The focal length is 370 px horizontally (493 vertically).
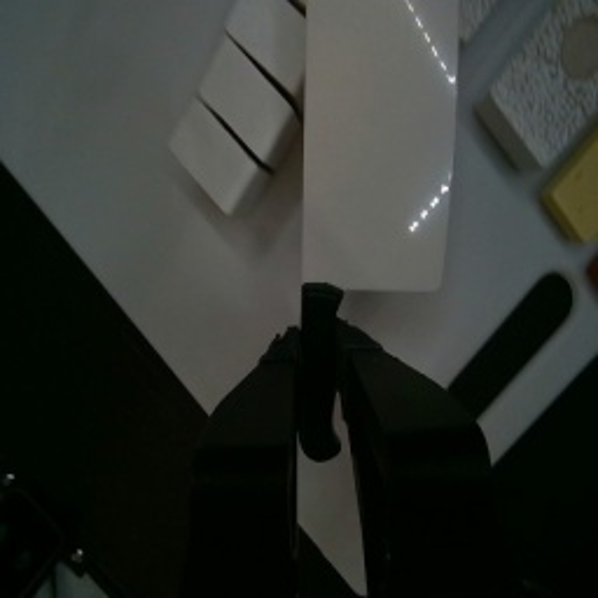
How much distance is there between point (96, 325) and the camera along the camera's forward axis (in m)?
0.217

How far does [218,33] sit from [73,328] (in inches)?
6.02

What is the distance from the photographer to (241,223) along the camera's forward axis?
201mm

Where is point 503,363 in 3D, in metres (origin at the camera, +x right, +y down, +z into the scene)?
(0.105, 0.024, 0.186)

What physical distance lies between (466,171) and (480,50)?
0.139ft

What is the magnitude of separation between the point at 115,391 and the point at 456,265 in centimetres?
20.1

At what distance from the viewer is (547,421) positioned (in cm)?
18.7

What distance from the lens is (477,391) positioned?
189 millimetres

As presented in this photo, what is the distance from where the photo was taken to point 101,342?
21.8 centimetres

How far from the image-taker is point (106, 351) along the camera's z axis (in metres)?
0.218

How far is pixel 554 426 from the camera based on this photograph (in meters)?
0.186

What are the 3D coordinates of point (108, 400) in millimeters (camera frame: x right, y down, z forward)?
(-116, 46, 222)

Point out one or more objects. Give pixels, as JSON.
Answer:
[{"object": "speckled tile", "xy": [543, 94]}, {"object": "cleaver", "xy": [374, 141]}]

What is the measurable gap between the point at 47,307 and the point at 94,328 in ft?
0.103

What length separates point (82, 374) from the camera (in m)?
0.222
